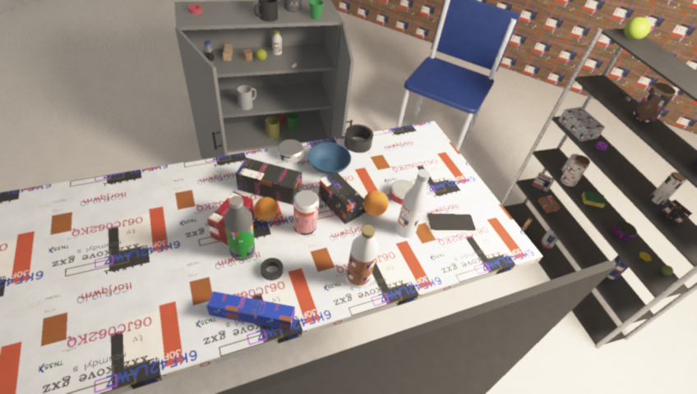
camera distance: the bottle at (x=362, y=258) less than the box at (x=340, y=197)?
Yes
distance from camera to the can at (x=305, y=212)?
1.102 metres
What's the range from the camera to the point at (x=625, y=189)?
1.689 metres
